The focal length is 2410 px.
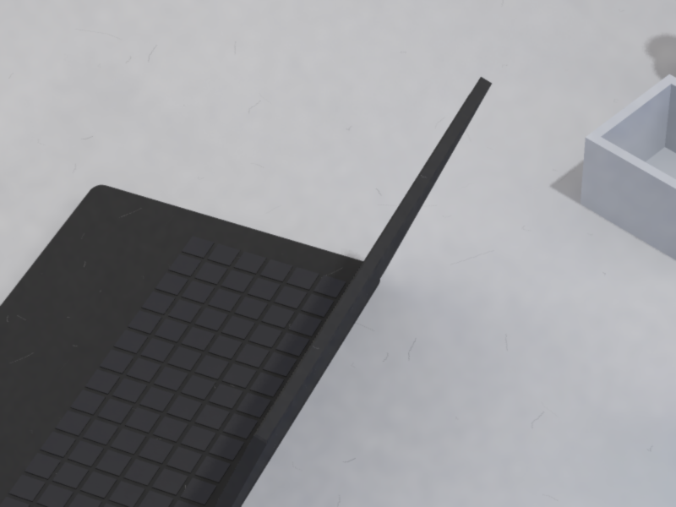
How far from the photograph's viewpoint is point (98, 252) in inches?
62.25

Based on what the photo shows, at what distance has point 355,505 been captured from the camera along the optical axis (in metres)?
1.435

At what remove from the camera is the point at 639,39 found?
175.6 cm

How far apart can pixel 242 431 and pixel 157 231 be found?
0.629 feet

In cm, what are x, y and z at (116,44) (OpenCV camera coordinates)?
(-16.2, -15.3, 176.1)

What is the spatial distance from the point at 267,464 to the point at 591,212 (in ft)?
1.019

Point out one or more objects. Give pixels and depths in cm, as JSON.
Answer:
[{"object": "laptop", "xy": [174, 347], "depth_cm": 151.6}]

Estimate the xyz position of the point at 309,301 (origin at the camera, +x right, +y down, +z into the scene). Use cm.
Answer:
(-1.8, 3.1, 154.3)

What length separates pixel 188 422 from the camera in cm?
147.0

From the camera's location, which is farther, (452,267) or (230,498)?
(452,267)

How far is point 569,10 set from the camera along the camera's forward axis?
1782 millimetres

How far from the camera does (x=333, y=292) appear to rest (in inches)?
60.97

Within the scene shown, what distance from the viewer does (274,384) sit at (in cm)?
149.0

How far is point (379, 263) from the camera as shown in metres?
1.316

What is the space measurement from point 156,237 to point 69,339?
0.350 ft

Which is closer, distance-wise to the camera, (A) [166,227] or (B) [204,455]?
(B) [204,455]

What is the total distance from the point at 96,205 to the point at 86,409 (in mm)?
188
